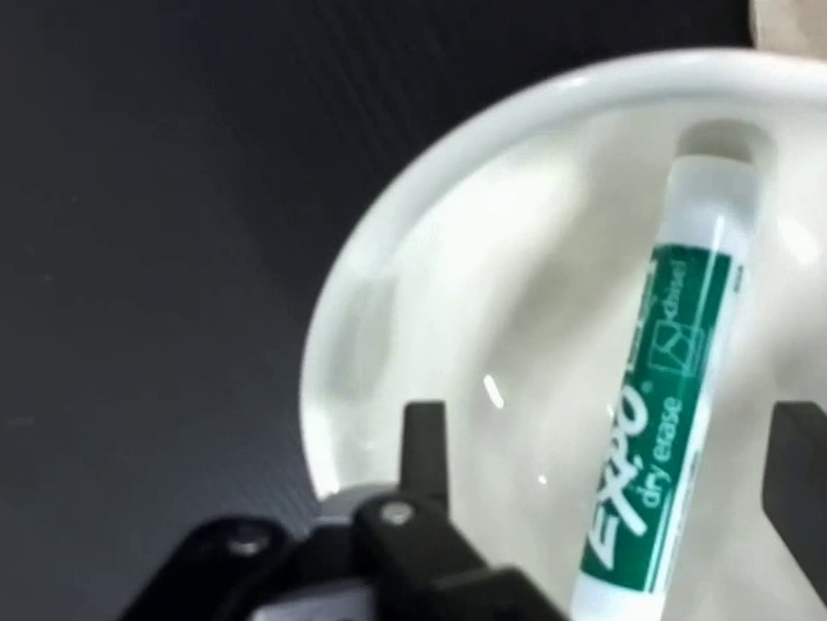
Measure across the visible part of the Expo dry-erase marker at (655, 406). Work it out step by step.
Physical size ≈ 1.6 cm
Edge pixels: (619, 398), (708, 418)
Size in the image = √((708 − 619)² + (418 − 398)²) = 91 px
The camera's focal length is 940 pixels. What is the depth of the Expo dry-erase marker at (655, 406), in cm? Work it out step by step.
Depth = focal length × physical size / size in the image = 940 × 1.6 / 91 = 16.5 cm
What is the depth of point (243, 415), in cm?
23.7
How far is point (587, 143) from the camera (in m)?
0.18
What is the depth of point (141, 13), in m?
0.19
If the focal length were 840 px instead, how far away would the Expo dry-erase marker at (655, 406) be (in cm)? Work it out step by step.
Depth = focal length × physical size / size in the image = 840 × 1.6 / 91 = 14.8 cm
